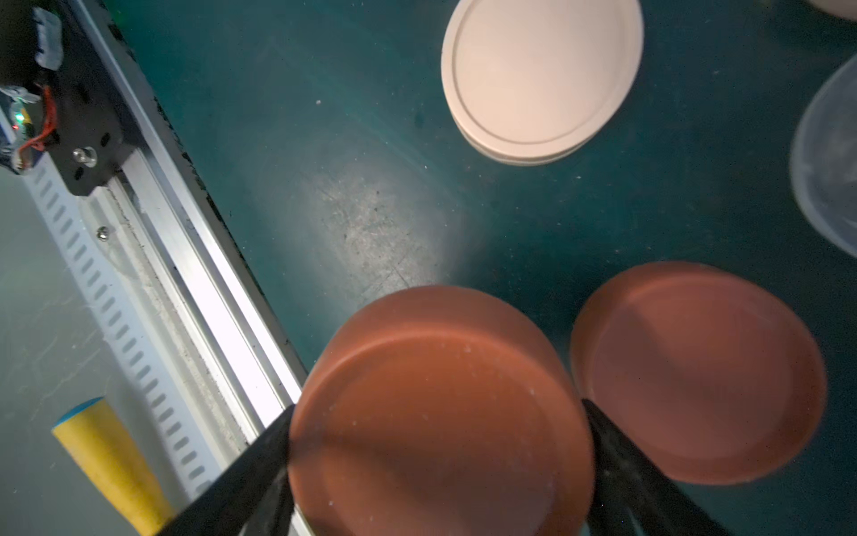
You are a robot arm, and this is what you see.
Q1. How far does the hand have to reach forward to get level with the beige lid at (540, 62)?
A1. 83 millimeters

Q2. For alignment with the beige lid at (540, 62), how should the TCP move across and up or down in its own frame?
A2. 45 millimeters to the right / 97 millimeters up

